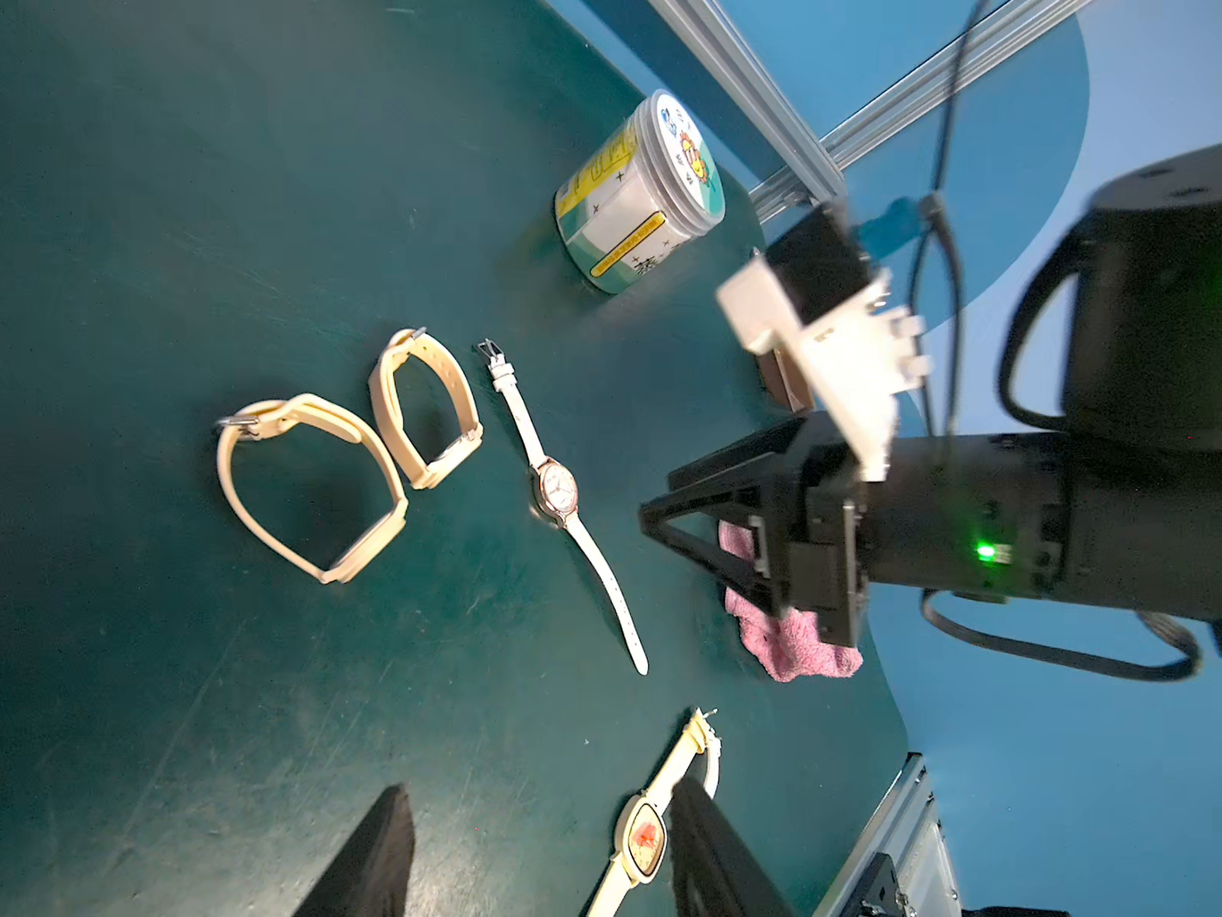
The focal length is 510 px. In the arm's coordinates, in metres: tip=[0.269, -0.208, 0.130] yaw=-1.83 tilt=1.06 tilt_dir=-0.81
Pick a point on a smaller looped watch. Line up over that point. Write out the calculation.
Smaller looped watch: pixel (450, 461)
Going straight down, the gripper lands at: (308, 755)
Gap right in the image: about 0.032 m
Gap up in the image: about 0.104 m
Image right, in the arm's axes = (cos(yaw), sin(yaw)) = (cos(-1.83), sin(-1.83)) = (-0.256, -0.967)
Image up, in the arm's axes = (-sin(yaw), cos(yaw)) = (0.967, -0.256)
Move = gap right * image right + gap up * image up = 0.032 * (-0.256, -0.967) + 0.104 * (0.967, -0.256) = (0.092, -0.058) m
New position = tip + move = (0.269, -0.208) + (0.092, -0.058) = (0.361, -0.266) m
Distance to move = sqrt(0.092^2 + (-0.058)^2) = 0.109 m
Already lined up (within 0.02 m)? 0.109 >= 0.02, so no
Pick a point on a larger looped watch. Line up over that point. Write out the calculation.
Larger looped watch: pixel (368, 543)
Going straight down, the gripper lands at: (308, 755)
Gap right in the image: about -0.003 m
Gap up in the image: about 0.062 m
Image right, in the arm's axes = (cos(yaw), sin(yaw)) = (cos(-1.83), sin(-1.83)) = (-0.256, -0.967)
Image up, in the arm's axes = (-sin(yaw), cos(yaw)) = (0.967, -0.256)
Move = gap right * image right + gap up * image up = -0.003 * (-0.256, -0.967) + 0.062 * (0.967, -0.256) = (0.061, -0.013) m
New position = tip + move = (0.269, -0.208) + (0.061, -0.013) = (0.330, -0.221) m
Distance to move = sqrt(0.061^2 + (-0.013)^2) = 0.062 m
Already lined up (within 0.02 m)? 0.062 >= 0.02, so no
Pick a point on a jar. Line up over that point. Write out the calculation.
Jar: pixel (641, 199)
Going straight down, the gripper lands at: (308, 755)
Gap right in the image: about 0.130 m
Gap up in the image: about 0.285 m
Image right, in the arm's axes = (cos(yaw), sin(yaw)) = (cos(-1.83), sin(-1.83)) = (-0.256, -0.967)
Image up, in the arm's axes = (-sin(yaw), cos(yaw)) = (0.967, -0.256)
Move = gap right * image right + gap up * image up = 0.130 * (-0.256, -0.967) + 0.285 * (0.967, -0.256) = (0.242, -0.199) m
New position = tip + move = (0.269, -0.208) + (0.242, -0.199) = (0.511, -0.407) m
Distance to move = sqrt(0.242^2 + (-0.199)^2) = 0.313 m
Already lined up (within 0.02 m)? 0.313 >= 0.02, so no
